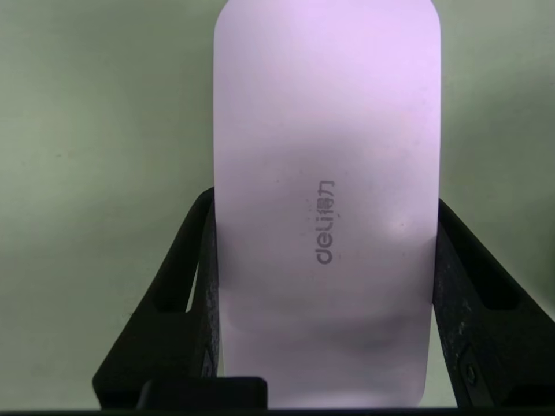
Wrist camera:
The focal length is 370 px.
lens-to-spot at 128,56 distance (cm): 13
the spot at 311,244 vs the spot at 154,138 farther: spot at 154,138
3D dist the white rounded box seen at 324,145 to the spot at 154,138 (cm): 7
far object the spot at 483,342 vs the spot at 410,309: spot at 410,309
